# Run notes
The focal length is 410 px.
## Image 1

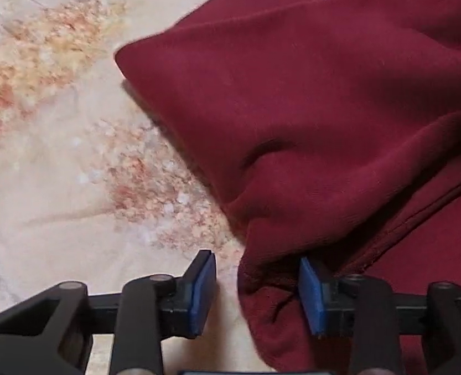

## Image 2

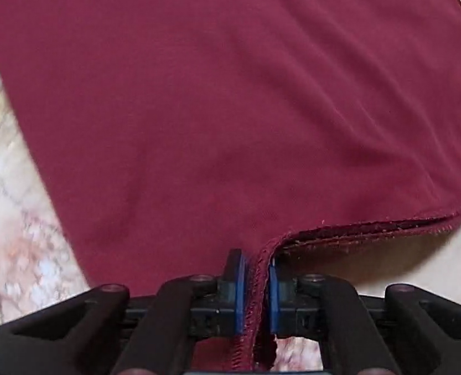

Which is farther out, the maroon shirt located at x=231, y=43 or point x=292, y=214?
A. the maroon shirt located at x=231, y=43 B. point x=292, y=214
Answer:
A
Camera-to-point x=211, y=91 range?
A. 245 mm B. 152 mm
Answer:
A
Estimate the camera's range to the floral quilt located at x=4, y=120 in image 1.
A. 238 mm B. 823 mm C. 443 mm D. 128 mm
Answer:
A
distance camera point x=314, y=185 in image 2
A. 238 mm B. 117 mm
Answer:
A
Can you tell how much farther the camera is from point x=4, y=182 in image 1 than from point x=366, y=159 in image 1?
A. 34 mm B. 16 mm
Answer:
A
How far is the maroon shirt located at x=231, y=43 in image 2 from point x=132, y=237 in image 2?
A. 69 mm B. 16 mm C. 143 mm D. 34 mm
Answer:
C
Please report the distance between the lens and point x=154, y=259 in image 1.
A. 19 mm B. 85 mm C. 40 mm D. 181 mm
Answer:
D
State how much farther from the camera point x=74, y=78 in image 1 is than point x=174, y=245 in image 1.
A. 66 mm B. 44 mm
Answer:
A
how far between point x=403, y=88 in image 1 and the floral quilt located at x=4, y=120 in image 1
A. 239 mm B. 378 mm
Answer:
A
